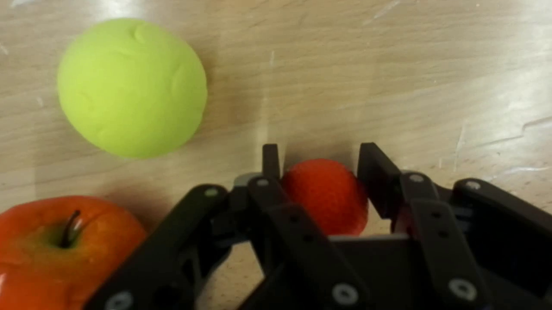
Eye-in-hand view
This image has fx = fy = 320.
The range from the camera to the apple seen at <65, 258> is 13.5 centimeters.
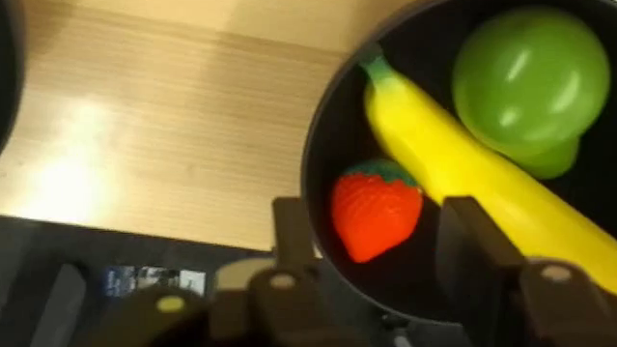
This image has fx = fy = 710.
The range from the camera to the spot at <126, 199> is 38.1 centimeters.
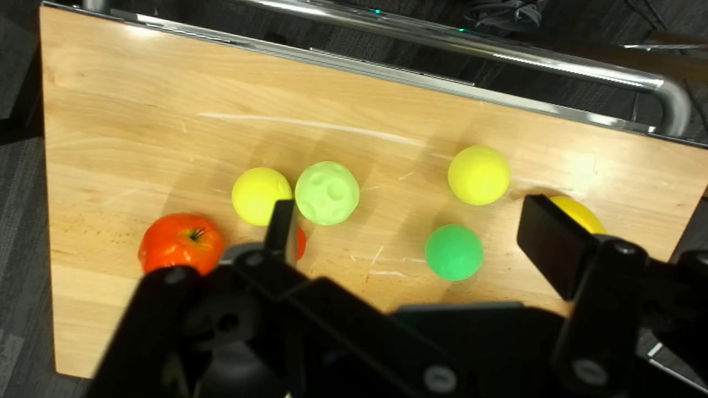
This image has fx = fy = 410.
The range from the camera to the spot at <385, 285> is 46.7 centimeters.
